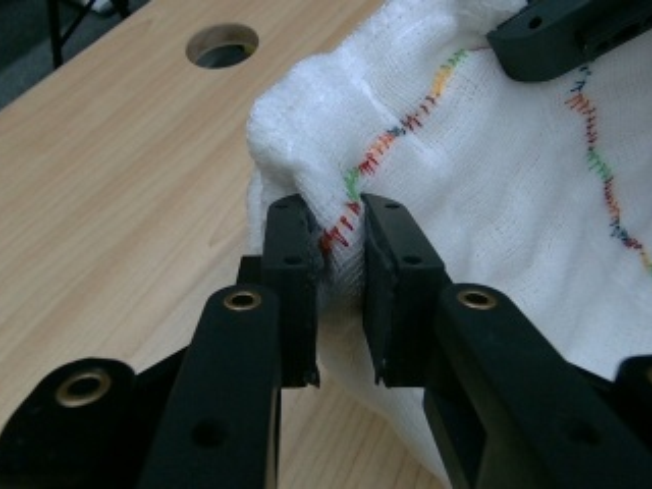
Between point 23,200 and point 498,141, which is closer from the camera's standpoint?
point 498,141

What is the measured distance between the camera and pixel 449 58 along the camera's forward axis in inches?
4.57

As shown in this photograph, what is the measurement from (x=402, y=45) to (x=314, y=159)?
0.138 ft

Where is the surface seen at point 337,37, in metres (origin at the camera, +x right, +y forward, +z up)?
(0.007, 0.294, 0.137)

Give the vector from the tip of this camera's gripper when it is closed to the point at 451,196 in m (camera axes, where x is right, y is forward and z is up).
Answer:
(0.028, 0.004, 0.014)

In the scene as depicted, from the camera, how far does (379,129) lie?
105 millimetres

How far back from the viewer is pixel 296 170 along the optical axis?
3.50 inches

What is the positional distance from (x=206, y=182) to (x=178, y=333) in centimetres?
8.4

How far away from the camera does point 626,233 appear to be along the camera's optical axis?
0.16 metres

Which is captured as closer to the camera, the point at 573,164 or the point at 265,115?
the point at 265,115

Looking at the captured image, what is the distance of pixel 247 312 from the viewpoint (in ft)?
0.22

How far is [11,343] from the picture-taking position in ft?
0.62

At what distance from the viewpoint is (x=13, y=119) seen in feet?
0.87

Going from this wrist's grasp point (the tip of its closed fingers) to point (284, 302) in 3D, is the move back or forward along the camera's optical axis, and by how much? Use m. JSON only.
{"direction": "back", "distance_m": 0.036}

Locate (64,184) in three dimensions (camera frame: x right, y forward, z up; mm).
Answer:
(-145, 236, 33)

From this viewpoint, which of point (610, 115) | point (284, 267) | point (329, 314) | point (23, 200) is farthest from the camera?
point (23, 200)

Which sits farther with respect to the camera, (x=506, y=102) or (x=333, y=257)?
(x=506, y=102)

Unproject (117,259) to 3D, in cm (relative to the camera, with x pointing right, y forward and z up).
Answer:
(-10.2, 21.0, -0.7)

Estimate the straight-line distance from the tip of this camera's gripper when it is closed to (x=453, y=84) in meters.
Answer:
0.05

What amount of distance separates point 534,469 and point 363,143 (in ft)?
0.24

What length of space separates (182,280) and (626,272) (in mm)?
178

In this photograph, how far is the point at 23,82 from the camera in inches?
51.59

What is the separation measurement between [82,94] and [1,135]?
5.4 cm

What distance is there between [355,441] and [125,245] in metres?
0.14

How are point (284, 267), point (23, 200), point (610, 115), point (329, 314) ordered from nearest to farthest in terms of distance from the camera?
point (284, 267) → point (329, 314) → point (610, 115) → point (23, 200)

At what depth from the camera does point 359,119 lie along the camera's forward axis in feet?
0.34

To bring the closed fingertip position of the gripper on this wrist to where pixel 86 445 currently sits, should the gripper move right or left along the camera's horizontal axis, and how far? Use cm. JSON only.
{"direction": "left", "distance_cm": 3.2}
